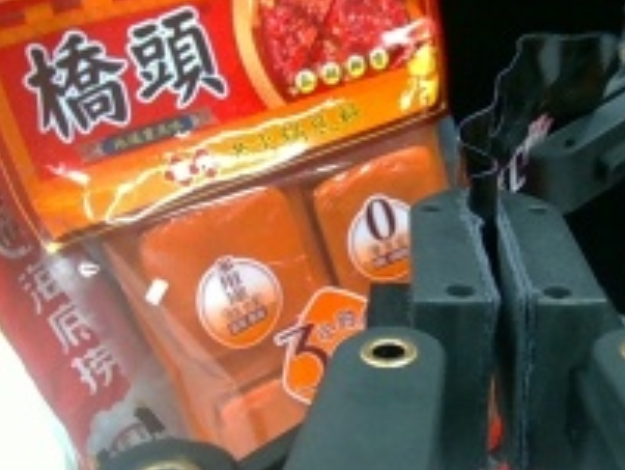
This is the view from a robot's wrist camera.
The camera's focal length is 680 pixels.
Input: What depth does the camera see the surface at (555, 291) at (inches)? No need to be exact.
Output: 3 in
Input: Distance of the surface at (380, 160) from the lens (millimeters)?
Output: 289 mm
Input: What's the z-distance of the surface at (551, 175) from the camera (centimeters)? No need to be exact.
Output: 17 cm
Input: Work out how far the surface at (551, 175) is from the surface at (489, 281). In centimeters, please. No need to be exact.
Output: 9 cm
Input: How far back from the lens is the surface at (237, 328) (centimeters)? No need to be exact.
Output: 27 cm
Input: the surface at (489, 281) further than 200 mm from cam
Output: nope
